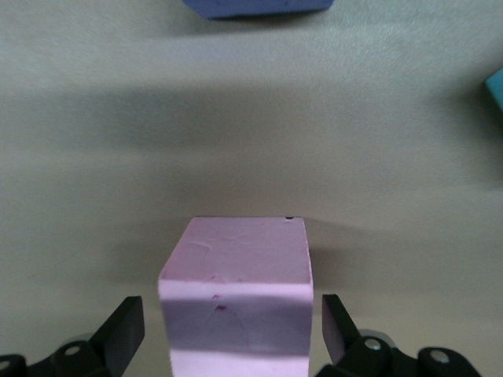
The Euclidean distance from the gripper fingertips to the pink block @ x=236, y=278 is 4.8 centimetres.
